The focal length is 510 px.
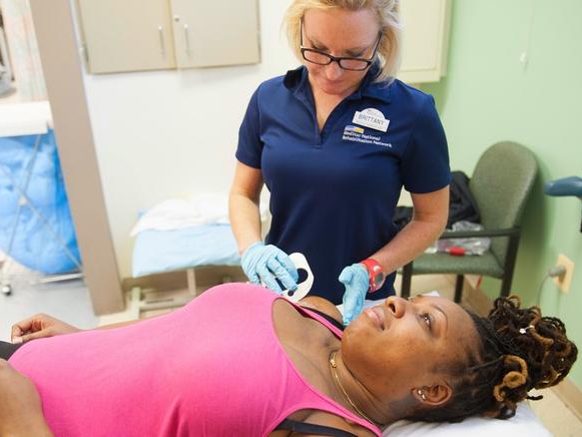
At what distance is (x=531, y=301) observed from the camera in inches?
92.0

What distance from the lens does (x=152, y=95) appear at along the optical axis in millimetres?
2621

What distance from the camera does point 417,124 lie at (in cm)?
124

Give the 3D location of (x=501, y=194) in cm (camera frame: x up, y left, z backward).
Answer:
(11, -95, -234)

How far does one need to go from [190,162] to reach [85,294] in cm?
96

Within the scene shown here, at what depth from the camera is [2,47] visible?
6616 millimetres

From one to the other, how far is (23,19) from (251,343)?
3092mm

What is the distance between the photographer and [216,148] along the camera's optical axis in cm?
281

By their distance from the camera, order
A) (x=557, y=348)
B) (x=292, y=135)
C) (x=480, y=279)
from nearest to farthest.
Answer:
(x=557, y=348) < (x=292, y=135) < (x=480, y=279)

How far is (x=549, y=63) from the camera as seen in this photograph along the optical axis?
204cm

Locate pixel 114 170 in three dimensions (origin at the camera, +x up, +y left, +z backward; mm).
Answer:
(252, 934, -2718)

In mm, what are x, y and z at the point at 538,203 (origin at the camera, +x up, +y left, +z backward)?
(63, -1065, -2226)

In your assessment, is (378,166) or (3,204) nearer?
(378,166)

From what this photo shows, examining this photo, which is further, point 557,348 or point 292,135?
point 292,135

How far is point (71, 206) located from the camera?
2.49 m

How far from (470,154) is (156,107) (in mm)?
1672

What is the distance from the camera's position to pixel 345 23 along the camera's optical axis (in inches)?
44.1

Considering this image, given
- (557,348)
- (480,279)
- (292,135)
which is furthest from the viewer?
(480,279)

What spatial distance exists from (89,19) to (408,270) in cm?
186

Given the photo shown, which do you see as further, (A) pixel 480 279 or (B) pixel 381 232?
(A) pixel 480 279

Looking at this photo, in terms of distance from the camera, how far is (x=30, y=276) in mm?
3094

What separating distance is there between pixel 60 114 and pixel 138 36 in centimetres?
54

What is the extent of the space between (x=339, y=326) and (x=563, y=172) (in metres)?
1.31
